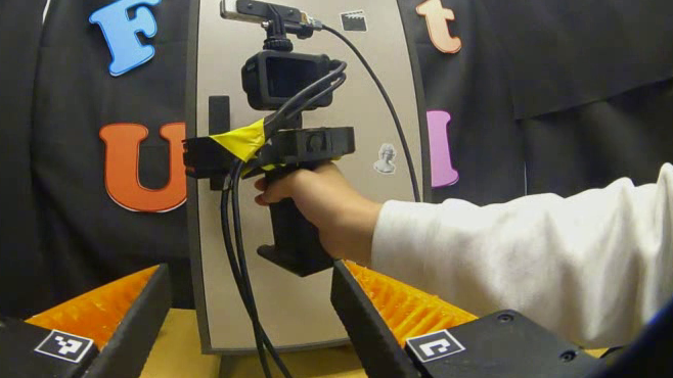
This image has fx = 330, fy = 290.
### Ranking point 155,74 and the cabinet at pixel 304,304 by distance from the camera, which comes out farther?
Probably point 155,74.

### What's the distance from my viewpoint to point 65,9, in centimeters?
Roughly 65.3 cm from the viewpoint.

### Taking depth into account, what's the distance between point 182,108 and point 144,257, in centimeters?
The distance is about 49.7 cm.

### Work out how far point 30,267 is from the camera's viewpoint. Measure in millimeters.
It's roughly 619 mm from the lens.

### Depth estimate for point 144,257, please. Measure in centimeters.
Its depth is about 78.2 cm.

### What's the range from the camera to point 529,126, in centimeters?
Roughly 117.8 cm from the viewpoint.

